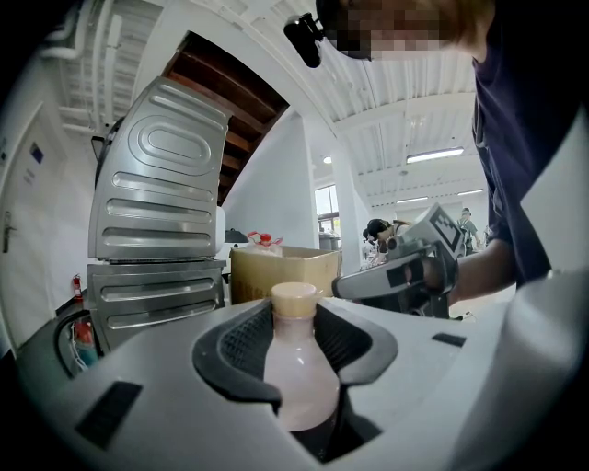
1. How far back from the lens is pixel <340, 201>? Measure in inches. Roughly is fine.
75 in
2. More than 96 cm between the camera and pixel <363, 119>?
Yes
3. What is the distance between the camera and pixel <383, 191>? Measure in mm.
4467 mm
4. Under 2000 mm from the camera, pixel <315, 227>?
Yes
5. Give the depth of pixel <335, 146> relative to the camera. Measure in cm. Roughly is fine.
188 cm
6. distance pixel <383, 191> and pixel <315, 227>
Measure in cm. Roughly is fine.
472 cm
